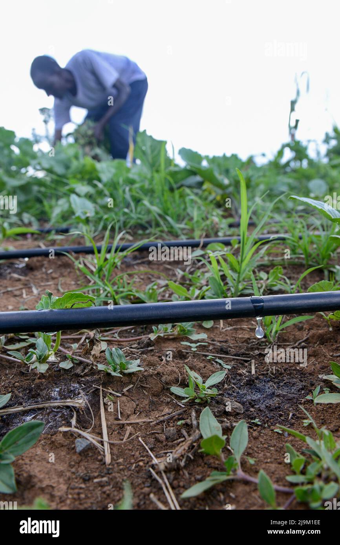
Query: I'd like the distance from the camera to the man at (96, 92).
Result: 12.3 ft
Query: Estimate the real-world distance between the grey t-shirt at (94, 80) and the spot at pixel (212, 464).
Result: 10.4 ft
Query: Distance of the dark trousers at (123, 118) relative to the man at (96, 92)?
Result: 1.1 ft
Query: the depth at the grey t-shirt at (94, 80)?
Result: 12.0 ft
Query: Who's closer to the camera, the spot at pixel (212, 464) or the dark trousers at (123, 118)?
Result: The spot at pixel (212, 464)
Query: depth from camera for the spot at pixel (86, 62)
Result: 11.6 ft
Query: Depth reading at the spot at pixel (205, 314)?
Result: 4.9 ft
